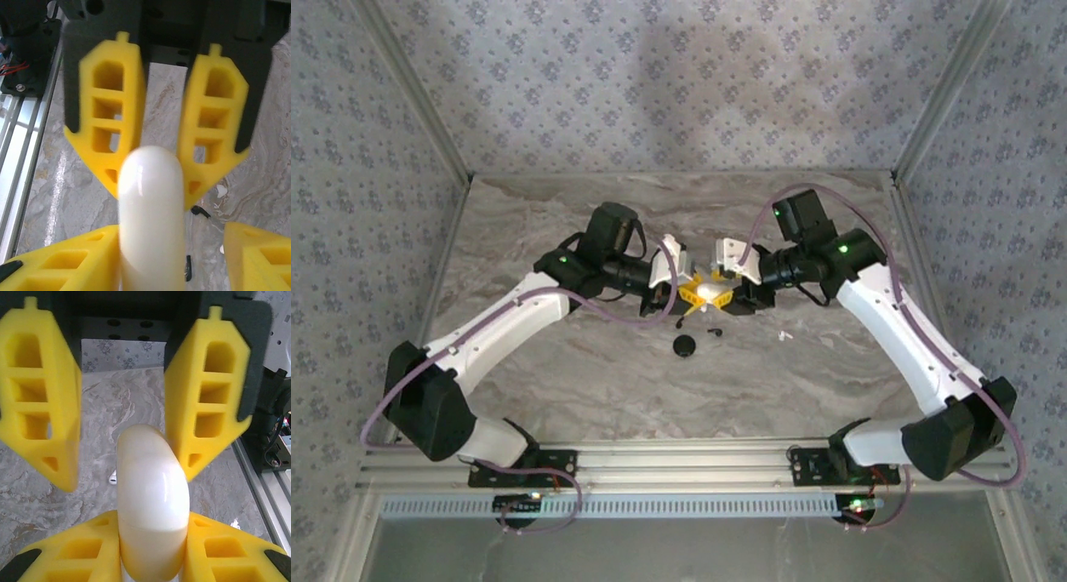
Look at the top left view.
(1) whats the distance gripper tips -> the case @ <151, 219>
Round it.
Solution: 1 in
